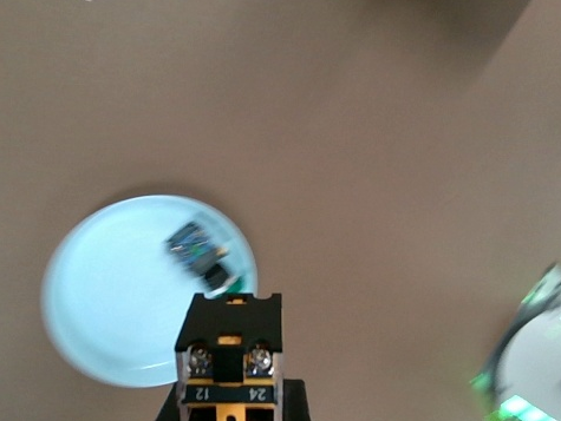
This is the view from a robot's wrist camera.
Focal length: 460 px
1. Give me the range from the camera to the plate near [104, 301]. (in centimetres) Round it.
I'd estimate 41cm.
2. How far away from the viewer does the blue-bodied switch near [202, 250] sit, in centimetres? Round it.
About 41cm from the camera.
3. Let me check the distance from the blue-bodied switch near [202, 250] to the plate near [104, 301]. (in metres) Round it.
That's roughly 0.10m.
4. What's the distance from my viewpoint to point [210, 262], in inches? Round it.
Close to 16in.
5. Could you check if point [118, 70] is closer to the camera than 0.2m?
no
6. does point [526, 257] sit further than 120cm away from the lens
no
